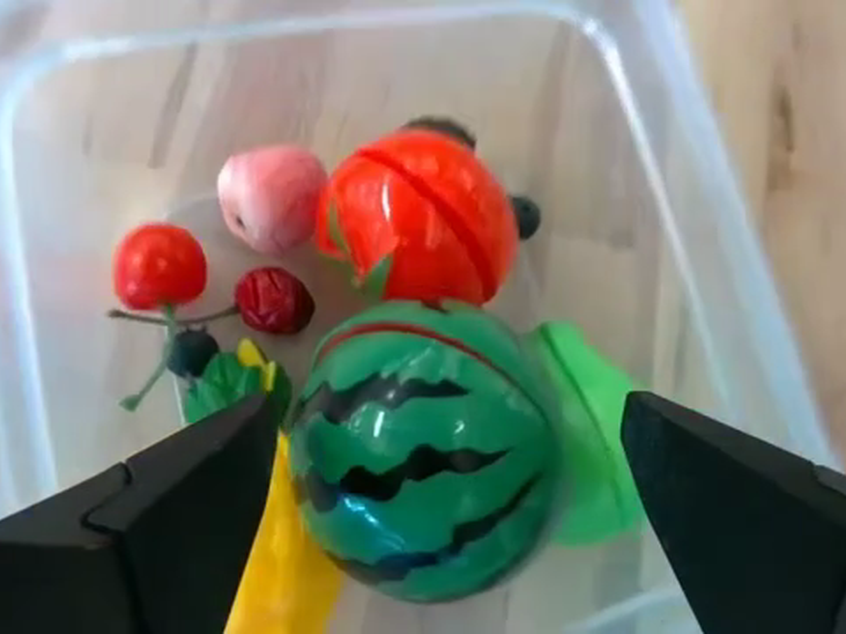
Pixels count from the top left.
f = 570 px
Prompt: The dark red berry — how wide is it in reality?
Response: That'd be about 2.4 cm.

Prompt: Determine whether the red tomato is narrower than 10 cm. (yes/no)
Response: Yes.

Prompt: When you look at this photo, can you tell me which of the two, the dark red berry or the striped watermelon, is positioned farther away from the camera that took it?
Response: The dark red berry, it's more distant.

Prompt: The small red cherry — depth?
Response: Approximately 15.3 cm.

